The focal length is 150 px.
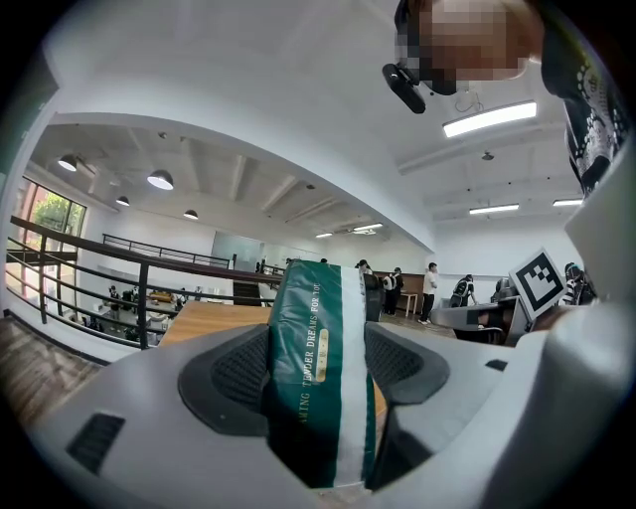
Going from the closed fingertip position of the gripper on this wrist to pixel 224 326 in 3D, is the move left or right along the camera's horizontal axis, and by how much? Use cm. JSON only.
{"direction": "left", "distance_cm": 46.8}

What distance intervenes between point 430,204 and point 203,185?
793.6cm

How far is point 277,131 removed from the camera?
1337mm

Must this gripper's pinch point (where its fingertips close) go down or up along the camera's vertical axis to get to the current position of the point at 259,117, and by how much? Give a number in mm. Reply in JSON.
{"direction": "up", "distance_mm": 1483}

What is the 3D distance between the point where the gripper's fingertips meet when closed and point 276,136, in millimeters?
1821

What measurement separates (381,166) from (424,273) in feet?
13.068

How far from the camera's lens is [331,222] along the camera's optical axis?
652.1 cm

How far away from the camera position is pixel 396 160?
9.166 feet

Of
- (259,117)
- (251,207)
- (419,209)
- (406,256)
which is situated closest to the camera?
(259,117)

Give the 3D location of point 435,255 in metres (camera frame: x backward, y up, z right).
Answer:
(-4.298, -0.134, 3.998)

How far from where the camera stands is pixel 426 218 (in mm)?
3886

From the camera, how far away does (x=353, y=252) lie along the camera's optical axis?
21.313 ft

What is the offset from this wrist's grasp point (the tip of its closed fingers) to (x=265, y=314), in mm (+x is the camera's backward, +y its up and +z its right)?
(-825, -368, -355)

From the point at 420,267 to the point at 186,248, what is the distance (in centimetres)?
867.3

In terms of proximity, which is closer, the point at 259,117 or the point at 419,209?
the point at 259,117

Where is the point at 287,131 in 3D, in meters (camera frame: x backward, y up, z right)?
(-1.405, 1.358, -0.335)

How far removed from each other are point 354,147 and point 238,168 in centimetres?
355.0

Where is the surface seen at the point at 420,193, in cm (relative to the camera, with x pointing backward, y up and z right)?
(-355.1, 164.6, 289.2)

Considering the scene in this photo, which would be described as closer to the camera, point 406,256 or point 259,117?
point 259,117

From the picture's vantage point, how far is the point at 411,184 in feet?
10.744

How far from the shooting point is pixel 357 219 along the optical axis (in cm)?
595.6

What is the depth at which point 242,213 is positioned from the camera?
5.742m

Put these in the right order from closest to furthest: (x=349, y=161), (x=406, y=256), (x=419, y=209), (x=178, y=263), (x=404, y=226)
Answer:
(x=178, y=263)
(x=349, y=161)
(x=404, y=226)
(x=419, y=209)
(x=406, y=256)

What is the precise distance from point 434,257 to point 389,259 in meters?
1.672

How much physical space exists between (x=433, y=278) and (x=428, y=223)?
1721mm

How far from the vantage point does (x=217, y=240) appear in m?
5.307

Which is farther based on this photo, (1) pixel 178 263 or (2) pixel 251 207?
(2) pixel 251 207
